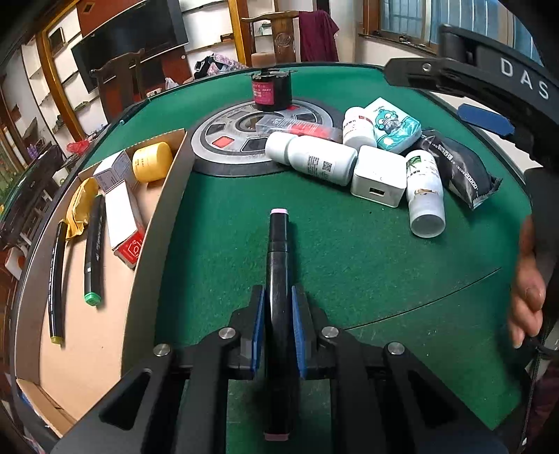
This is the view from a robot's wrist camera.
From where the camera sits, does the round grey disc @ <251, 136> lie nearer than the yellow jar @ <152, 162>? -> no
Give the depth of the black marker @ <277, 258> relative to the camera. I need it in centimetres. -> roughly 12.7 centimeters
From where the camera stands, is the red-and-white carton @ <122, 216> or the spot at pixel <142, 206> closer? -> the red-and-white carton @ <122, 216>
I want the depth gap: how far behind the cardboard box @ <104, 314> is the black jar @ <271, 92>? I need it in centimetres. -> roughly 13.2 centimeters
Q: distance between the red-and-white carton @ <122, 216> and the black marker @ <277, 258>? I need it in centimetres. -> roughly 12.7 centimeters
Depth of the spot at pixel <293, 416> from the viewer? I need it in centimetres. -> roughly 7.8 centimeters
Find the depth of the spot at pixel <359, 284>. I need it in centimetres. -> roughly 13.0 centimeters
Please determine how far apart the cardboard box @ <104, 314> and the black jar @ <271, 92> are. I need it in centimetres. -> roughly 32.2 centimeters
